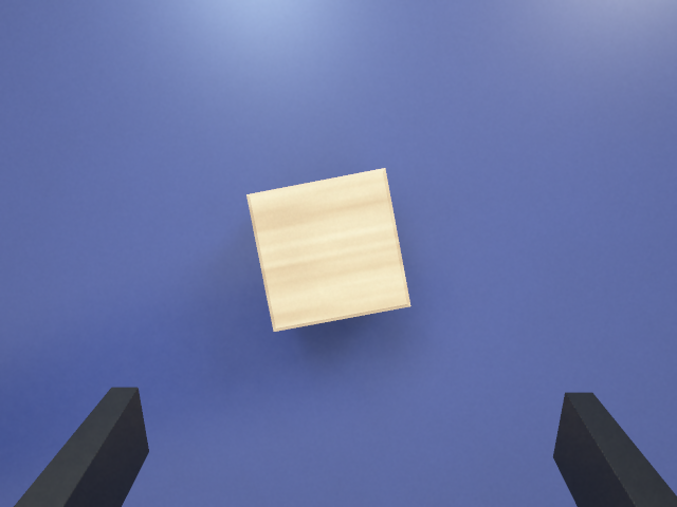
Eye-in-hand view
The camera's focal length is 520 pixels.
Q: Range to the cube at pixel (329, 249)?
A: ~17.5 cm.
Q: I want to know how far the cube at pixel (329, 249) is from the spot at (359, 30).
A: ~10.2 cm.
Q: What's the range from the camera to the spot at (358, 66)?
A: ~21.9 cm.
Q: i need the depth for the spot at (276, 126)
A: ~22.1 cm.
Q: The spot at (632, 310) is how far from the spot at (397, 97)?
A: ~13.4 cm.
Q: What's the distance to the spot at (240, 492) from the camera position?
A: ~23.0 cm.
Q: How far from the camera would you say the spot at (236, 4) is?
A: ~21.8 cm.
